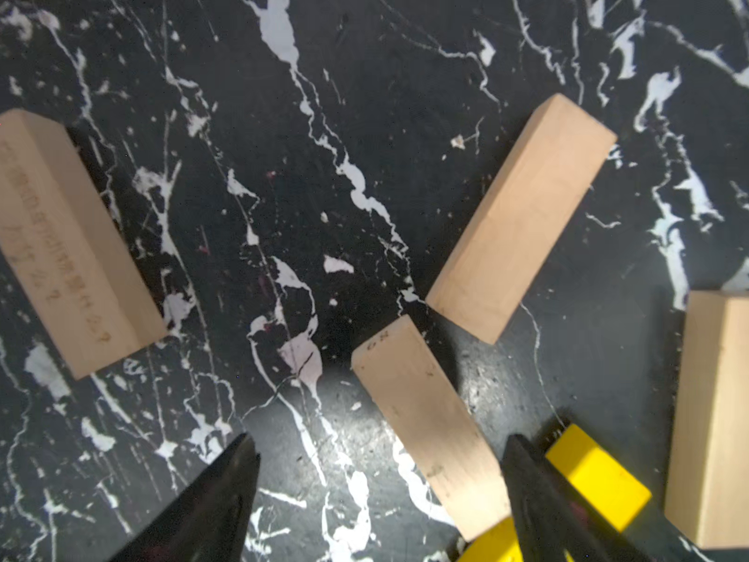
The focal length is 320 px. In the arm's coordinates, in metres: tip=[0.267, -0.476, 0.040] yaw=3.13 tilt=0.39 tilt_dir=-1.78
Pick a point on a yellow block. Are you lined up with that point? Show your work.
Yellow block: at (592, 471)
Where the gripper would land: (383, 431)
Error right in the image ≈ 0.073 m
Error up in the image ≈ -0.015 m
Image right, in the arm's axes = (cos(yaw), sin(yaw)) = (cos(3.13), sin(3.13)) = (-1.000, 0.012)
Image up, in the arm's axes = (-sin(yaw), cos(yaw)) = (-0.012, -1.000)
Move = error right × image right + error up × image up = 0.073 × (-1.000, 0.012) + (-0.015) × (-0.012, -1.000) = (-0.073, 0.016) m
New position = tip + move = (0.267, -0.476) + (-0.073, 0.016) = (0.194, -0.460) m
Length of the move = √((-0.073)² + 0.016²) = 0.075 m
Lined up (within 0.02 m)? 0.075 ≥ 0.02, so no
